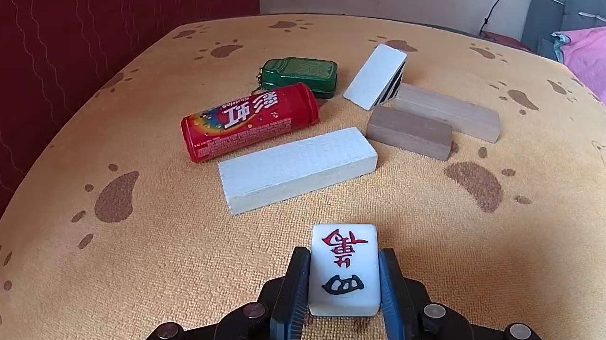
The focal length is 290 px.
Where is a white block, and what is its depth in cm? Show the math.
Location: (296, 170)
Endpoints: (223, 190), (371, 145)
Size in the image = √((371 − 223)² + (190 − 145)²) = 155 px
Physical size ≈ 8.9 cm
Depth = focal length × physical size ÷ size in the image = 290 × 8.9 ÷ 155 = 16.7 cm
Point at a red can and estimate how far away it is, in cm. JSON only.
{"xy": [249, 122], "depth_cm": 17.2}
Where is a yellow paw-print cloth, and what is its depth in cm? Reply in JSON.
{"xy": [105, 284], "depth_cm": 10.9}
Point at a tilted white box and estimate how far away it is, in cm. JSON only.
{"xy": [375, 75], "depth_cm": 22.6}
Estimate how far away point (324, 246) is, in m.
0.120
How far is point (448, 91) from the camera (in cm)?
26.3
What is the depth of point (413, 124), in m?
0.195
